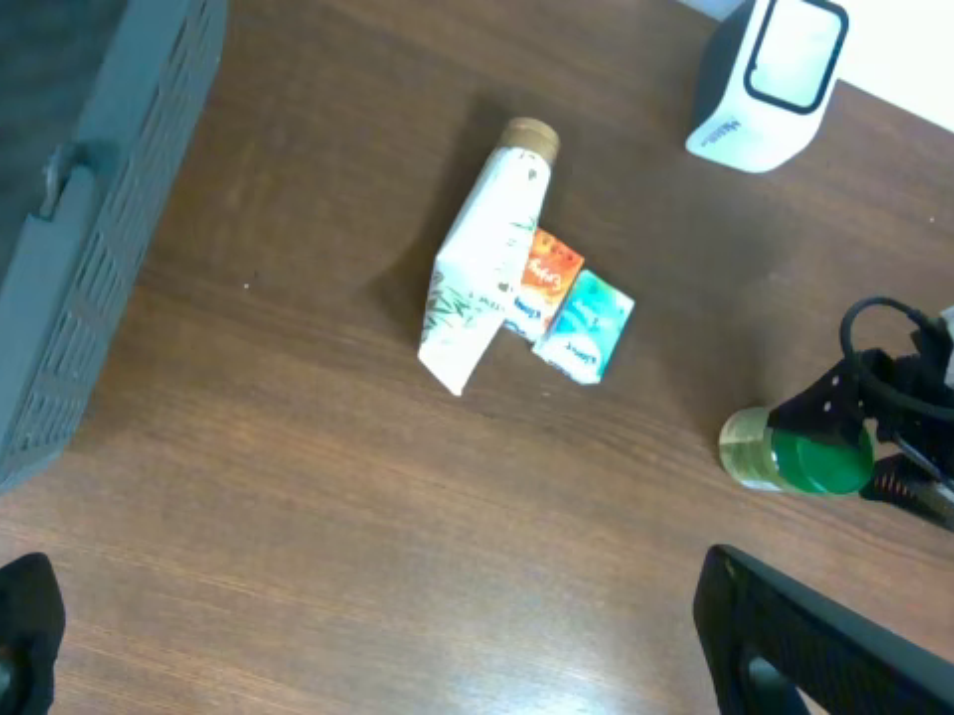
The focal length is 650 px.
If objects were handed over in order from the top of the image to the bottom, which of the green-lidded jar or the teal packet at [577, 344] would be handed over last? The green-lidded jar.
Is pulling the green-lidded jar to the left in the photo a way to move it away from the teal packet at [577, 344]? No.
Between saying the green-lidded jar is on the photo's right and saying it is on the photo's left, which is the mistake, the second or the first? The second.
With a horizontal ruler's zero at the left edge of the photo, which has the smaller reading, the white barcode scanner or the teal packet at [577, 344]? The teal packet.
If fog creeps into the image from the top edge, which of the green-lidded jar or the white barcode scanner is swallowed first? The white barcode scanner.
